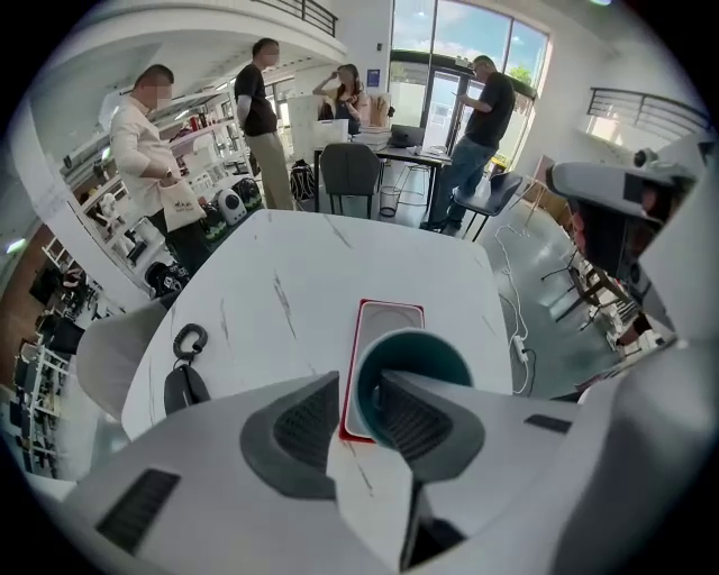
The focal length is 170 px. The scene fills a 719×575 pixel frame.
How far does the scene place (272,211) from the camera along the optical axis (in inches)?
18.55

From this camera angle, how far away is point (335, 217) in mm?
446

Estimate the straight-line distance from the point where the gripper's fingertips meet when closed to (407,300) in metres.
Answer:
0.206

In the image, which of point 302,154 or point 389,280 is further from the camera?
point 302,154

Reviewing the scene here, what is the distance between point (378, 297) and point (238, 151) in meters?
2.886

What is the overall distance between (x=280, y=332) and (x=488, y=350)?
0.351 m

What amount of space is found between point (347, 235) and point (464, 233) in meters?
1.915

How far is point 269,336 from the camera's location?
0.830 feet

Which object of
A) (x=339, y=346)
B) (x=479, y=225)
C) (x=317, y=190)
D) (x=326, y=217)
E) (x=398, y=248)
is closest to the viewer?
(x=339, y=346)

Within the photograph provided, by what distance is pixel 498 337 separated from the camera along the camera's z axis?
253mm

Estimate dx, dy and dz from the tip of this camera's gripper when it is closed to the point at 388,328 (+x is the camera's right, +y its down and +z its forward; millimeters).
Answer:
(34, 4, 132)

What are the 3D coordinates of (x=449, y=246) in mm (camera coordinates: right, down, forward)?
(226, -107, 389)

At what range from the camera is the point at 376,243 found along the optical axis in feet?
1.267

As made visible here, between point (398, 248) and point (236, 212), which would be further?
point (236, 212)

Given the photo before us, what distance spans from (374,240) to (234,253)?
35.5 cm

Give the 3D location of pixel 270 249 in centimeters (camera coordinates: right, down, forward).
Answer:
(-21.3, -9.4, 37.2)

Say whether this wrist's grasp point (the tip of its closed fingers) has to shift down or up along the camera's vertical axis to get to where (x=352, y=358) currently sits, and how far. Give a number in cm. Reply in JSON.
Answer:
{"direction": "down", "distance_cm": 4.9}

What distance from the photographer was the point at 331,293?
11.94 inches

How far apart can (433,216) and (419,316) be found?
1.514 metres

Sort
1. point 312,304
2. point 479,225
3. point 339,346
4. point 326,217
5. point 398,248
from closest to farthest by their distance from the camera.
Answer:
1. point 339,346
2. point 312,304
3. point 398,248
4. point 326,217
5. point 479,225

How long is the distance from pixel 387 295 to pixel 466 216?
2.381 metres

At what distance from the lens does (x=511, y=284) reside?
133.1cm

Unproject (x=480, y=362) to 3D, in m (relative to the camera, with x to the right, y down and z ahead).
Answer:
(0.197, 0.120, 0.230)

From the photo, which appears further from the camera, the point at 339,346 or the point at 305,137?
the point at 305,137

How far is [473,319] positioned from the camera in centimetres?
27.6

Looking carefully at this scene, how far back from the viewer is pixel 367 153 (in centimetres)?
95.4

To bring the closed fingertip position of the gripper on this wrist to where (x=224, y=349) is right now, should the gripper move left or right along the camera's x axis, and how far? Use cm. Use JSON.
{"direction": "left", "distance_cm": 23.7}
